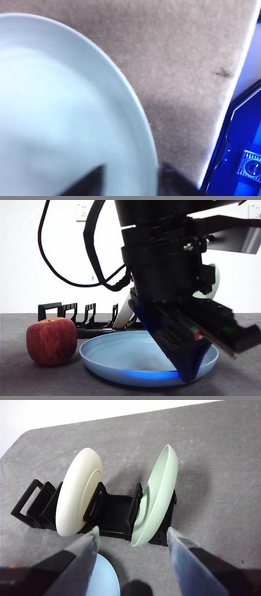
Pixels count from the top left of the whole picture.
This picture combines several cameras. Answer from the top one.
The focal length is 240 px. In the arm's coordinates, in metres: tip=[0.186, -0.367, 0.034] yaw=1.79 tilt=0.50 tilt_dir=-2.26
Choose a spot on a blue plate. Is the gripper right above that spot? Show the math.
Blue plate: pixel (39, 132)
Spot straight below the gripper: (141, 167)
Gap right in the image: about -0.071 m
Gap up in the image: about 0.022 m
Image right, in the arm's axes = (cos(yaw), sin(yaw)) = (cos(1.79), sin(1.79)) = (-0.217, 0.976)
Image up, in the arm's axes = (-sin(yaw), cos(yaw)) = (-0.976, -0.217)
Move = gap right * image right + gap up * image up = -0.071 * (-0.217, 0.976) + 0.022 * (-0.976, -0.217) = (-0.006, -0.074) m
New position = tip + move = (0.186, -0.367) + (-0.006, -0.074) = (0.180, -0.441) m
Length of the move = sqrt((-0.006)^2 + (-0.074)^2) = 0.074 m
Lined up (within 0.02 m)? 0.074 >= 0.02, so no
